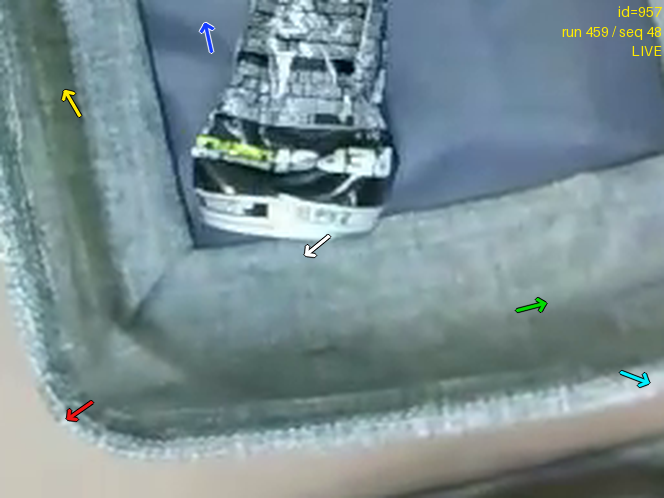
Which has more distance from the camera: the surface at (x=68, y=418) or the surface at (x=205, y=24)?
the surface at (x=205, y=24)
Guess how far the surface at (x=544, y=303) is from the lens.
roughly 29.4 cm
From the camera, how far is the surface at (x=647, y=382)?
roughly 22.8 cm
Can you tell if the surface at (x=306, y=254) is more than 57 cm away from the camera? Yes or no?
no
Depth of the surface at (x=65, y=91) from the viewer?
roughly 28.4 cm
